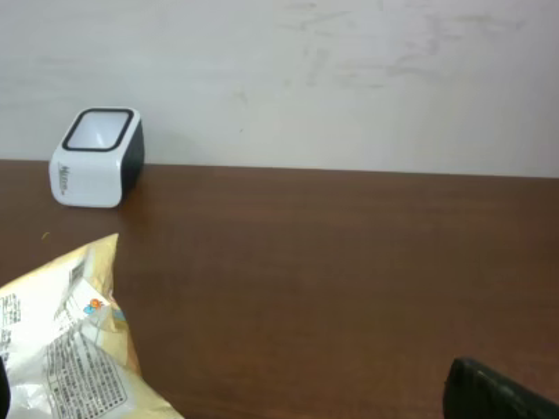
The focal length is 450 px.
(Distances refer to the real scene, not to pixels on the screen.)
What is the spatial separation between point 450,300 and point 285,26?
36.0cm

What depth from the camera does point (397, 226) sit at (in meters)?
0.505

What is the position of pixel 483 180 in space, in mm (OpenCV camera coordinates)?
(261, -37, 616)

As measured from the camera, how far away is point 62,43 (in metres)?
0.568

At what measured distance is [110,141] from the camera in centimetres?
52.4

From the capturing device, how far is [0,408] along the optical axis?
86 mm

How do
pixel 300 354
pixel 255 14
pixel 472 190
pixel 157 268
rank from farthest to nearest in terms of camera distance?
pixel 472 190 > pixel 255 14 > pixel 157 268 > pixel 300 354

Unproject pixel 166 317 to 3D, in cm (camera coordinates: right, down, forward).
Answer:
(-9.3, 8.9, 36.0)

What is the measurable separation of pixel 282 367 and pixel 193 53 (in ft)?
1.356

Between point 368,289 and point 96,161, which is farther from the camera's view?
point 96,161

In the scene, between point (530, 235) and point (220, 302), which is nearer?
point (220, 302)

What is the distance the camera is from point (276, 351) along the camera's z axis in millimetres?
335

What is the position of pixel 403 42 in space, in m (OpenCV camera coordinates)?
(0.143, -0.197, 0.550)

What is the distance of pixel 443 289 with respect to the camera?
41.0cm

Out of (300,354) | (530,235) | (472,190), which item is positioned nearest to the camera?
(300,354)

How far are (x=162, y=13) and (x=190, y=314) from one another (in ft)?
1.261

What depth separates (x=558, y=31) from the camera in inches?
21.15

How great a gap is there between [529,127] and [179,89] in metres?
0.444

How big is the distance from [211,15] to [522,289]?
0.444 metres

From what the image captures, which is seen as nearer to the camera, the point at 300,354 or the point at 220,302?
the point at 300,354

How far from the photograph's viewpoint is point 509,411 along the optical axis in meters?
0.079

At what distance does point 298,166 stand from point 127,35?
0.936 ft

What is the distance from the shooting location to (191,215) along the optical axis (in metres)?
0.513
